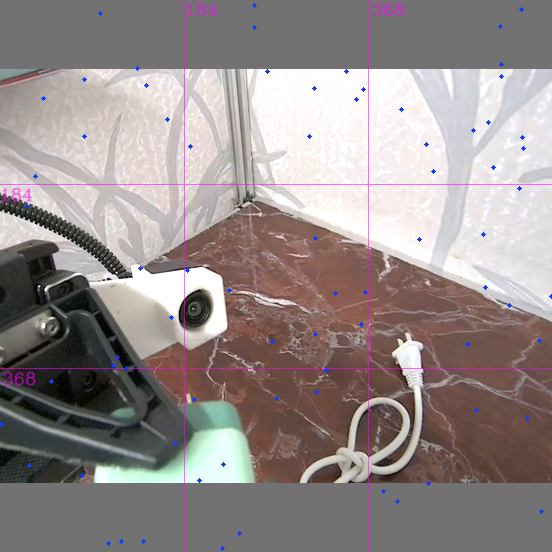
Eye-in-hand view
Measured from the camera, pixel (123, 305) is 17.2 centimeters away.
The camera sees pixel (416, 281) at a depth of 58.4 centimeters.
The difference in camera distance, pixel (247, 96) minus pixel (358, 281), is 14.1 centimeters.
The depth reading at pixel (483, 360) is 48.6 centimeters.
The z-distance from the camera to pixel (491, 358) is 48.7 centimeters.
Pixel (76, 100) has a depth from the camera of 53.0 centimeters.
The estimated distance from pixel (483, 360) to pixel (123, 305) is 43.1 centimeters.
